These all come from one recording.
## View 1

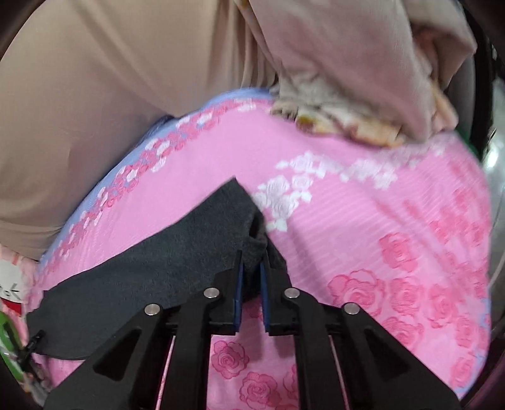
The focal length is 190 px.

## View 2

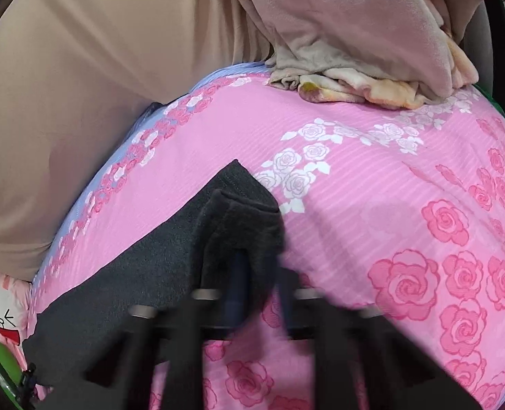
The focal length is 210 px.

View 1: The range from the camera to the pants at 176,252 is 183mm.
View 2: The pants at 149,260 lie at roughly 173mm from the camera.
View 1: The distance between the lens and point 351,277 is 114mm.
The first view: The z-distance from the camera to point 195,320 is 61mm.
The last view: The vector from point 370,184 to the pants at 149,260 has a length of 189mm.
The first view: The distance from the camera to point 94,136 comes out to 323mm.
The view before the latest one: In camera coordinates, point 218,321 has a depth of 65mm.
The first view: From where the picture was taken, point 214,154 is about 260mm away.
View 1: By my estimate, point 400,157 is 211mm from the camera.
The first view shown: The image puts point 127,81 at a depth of 273mm.
